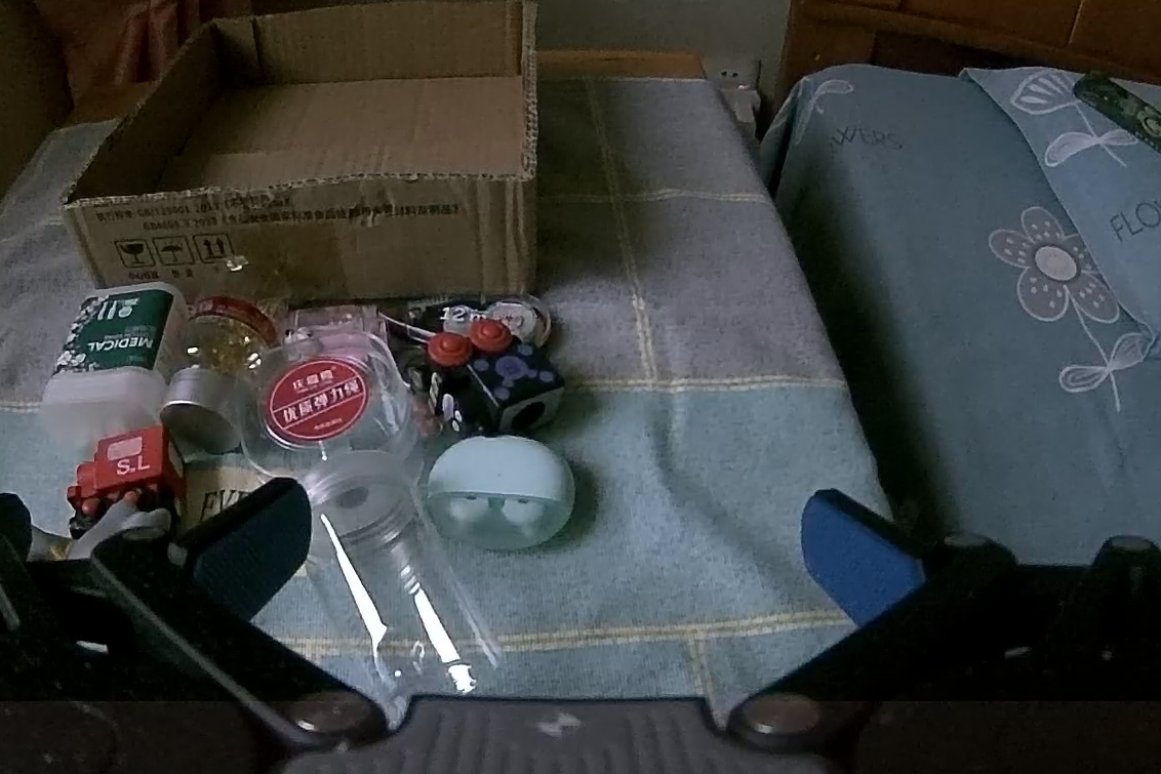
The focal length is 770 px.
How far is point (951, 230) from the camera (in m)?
0.622
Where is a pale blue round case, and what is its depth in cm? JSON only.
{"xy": [496, 491], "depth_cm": 29.7}
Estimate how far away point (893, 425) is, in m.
0.518
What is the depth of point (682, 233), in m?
0.448
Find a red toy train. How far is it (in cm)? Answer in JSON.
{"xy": [124, 478], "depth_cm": 28.4}
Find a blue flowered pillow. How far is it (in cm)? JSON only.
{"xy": [1128, 206], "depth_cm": 57.0}
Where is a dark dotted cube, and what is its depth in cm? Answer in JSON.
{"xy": [507, 391], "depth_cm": 32.2}
